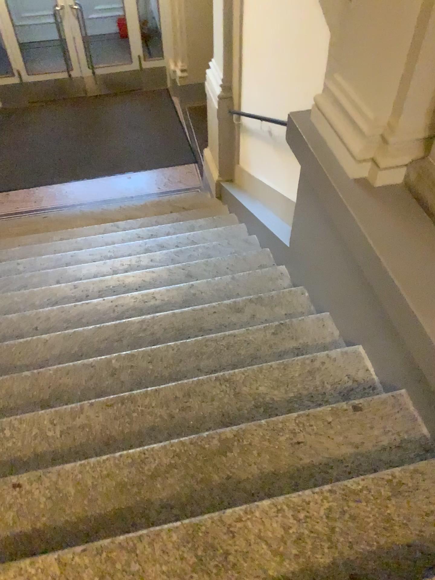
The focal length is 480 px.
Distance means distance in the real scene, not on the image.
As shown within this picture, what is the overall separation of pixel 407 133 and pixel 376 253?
0.53m

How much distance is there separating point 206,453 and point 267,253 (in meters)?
2.06

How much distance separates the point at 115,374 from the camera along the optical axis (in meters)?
2.33

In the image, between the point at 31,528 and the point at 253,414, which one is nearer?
the point at 31,528

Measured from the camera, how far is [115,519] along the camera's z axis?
5.26 feet

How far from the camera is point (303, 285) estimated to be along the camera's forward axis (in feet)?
9.61

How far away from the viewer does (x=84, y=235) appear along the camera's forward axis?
453cm

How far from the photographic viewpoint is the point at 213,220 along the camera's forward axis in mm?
4594

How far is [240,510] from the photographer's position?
4.90ft

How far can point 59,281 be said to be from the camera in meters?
3.50

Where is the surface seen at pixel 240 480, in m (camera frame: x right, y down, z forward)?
(0.08, 0.69, 1.69)

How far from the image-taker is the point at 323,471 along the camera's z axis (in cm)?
170

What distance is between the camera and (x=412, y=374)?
6.08 ft

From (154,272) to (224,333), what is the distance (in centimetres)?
109

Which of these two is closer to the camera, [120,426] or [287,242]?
[120,426]

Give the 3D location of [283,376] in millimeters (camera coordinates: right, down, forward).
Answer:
(299, 414, 2154)

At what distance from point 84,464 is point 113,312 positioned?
1296 millimetres

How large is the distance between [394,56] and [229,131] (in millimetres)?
2902

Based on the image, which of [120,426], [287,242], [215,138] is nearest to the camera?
[120,426]

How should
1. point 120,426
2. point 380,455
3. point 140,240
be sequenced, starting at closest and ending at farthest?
point 380,455, point 120,426, point 140,240

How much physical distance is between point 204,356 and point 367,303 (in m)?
0.83

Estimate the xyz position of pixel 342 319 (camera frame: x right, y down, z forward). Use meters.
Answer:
(0.63, 0.18, 2.40)

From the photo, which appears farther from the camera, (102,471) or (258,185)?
(258,185)
